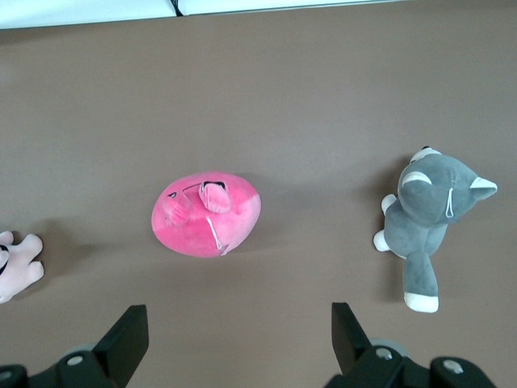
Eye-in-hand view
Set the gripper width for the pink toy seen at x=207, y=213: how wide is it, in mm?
The physical width of the pink toy seen at x=207, y=213 comes out to 178 mm.

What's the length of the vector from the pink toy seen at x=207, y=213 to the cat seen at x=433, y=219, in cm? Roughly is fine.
Between the pink toy seen at x=207, y=213 and the cat seen at x=433, y=219, the distance is 35 cm.

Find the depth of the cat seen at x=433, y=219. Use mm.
The camera is separated from the cat seen at x=433, y=219 by 490 mm.

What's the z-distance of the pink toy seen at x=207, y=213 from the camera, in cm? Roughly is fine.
The range from the camera to the pink toy seen at x=207, y=213 is 47 cm.

